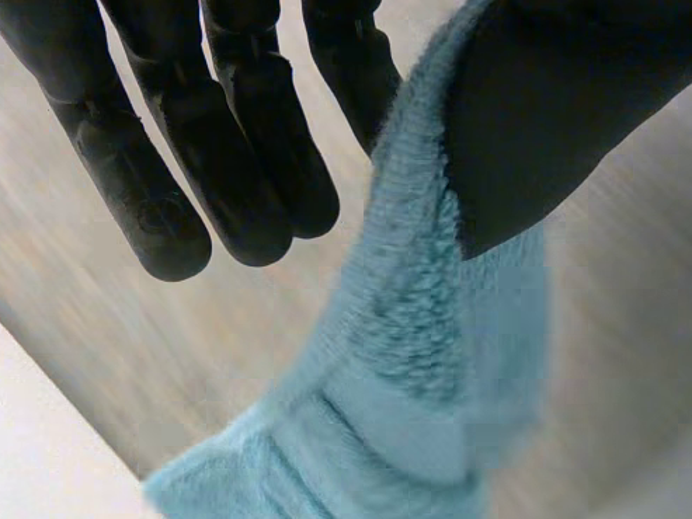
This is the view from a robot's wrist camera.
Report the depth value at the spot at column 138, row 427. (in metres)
0.580
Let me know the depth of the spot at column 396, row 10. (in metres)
0.609
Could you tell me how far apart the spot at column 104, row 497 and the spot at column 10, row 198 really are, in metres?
0.349
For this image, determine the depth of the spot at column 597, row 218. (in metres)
0.580
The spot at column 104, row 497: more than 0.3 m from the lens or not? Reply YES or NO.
YES
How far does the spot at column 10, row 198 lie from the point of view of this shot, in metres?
0.612
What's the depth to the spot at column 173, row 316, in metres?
0.587
